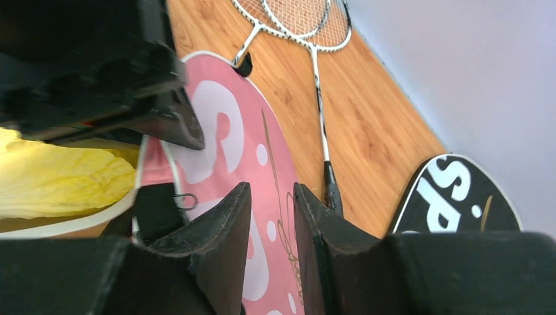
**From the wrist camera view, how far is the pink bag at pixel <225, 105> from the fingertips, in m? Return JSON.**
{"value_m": 0.112}

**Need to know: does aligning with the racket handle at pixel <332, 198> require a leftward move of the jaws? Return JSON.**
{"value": false}

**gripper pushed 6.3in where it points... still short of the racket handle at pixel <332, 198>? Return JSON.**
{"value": false}

